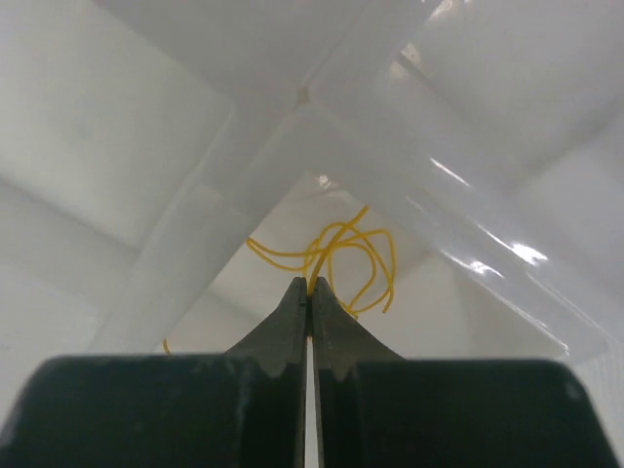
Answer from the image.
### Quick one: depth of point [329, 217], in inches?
7.4 inches

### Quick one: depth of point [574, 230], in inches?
7.2 inches

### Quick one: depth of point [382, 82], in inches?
5.8 inches

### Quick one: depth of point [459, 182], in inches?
6.7 inches

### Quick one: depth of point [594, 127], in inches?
6.0 inches

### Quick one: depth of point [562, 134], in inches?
6.1 inches

